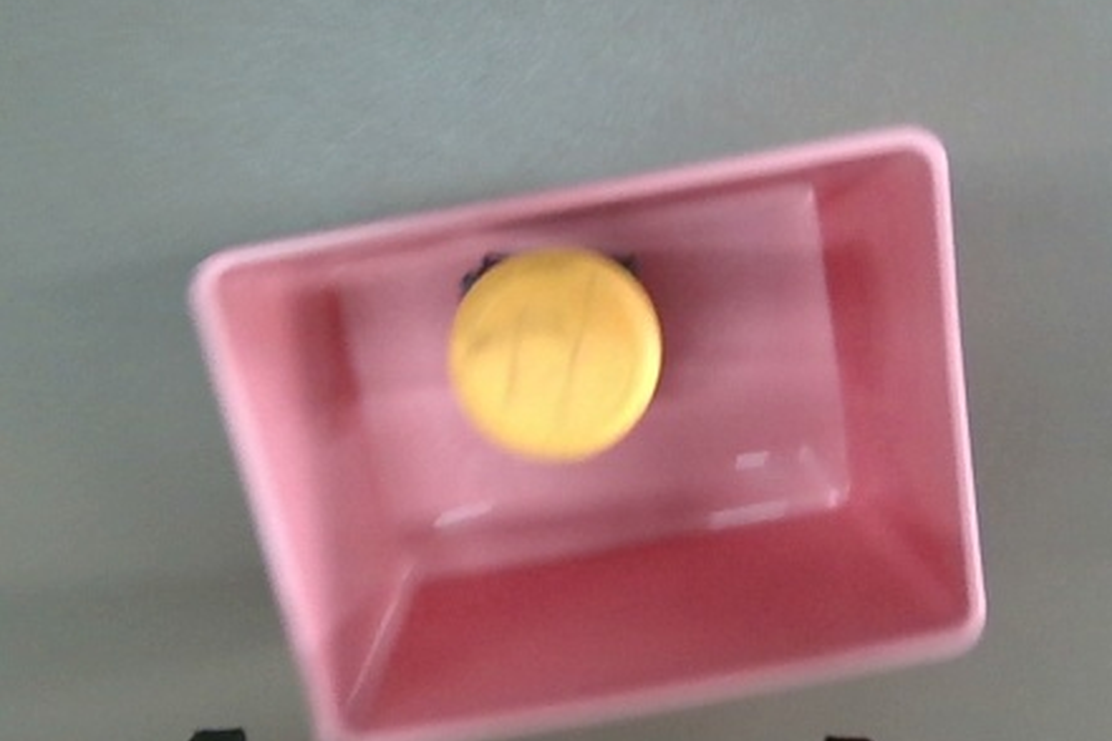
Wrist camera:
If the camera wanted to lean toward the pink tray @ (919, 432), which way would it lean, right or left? Right
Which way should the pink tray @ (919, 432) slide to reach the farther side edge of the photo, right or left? Left
